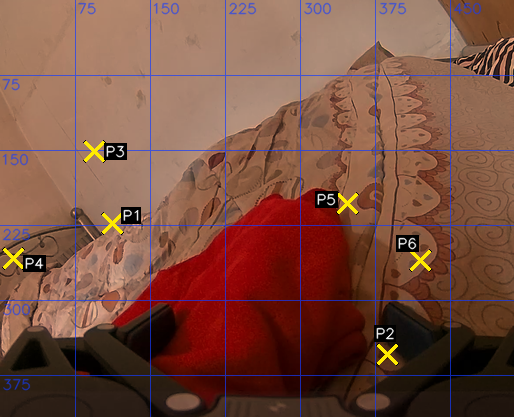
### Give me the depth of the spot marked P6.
approximately 14.4 cm

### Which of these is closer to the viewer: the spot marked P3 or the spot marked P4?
the spot marked P4

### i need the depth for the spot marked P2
approximately 10.4 cm

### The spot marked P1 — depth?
approximately 195.5 cm

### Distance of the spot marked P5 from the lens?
approximately 26.2 cm

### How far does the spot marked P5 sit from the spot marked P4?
approximately 191.9 cm

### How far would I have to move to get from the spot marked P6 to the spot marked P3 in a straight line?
approximately 197.9 cm

